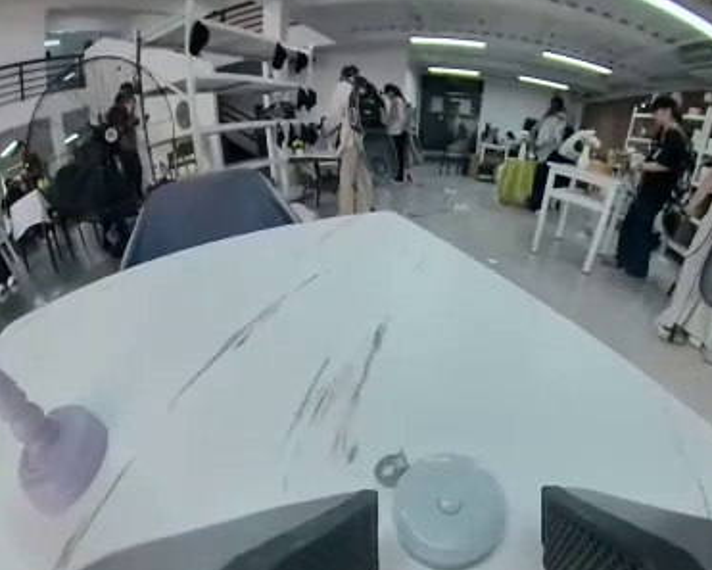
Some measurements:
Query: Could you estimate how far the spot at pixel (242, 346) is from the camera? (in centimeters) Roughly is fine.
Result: 24 centimeters
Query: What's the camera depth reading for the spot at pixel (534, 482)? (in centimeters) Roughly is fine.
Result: 10 centimeters
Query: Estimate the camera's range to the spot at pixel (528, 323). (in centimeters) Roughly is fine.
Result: 22 centimeters
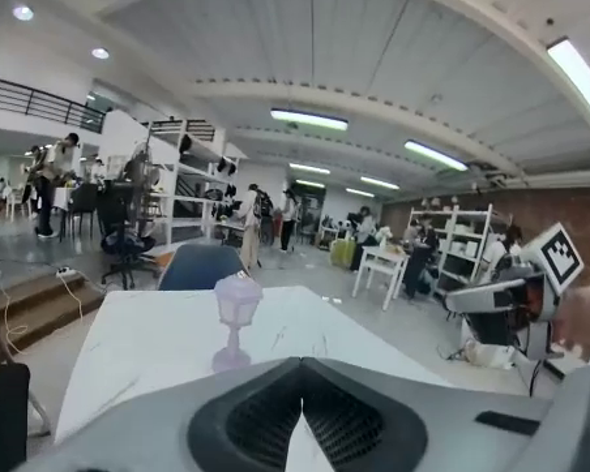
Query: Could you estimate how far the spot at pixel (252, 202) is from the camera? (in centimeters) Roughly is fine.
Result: 302 centimeters
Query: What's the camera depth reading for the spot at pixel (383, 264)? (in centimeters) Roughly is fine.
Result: 290 centimeters
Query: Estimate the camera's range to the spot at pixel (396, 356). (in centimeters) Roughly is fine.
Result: 42 centimeters
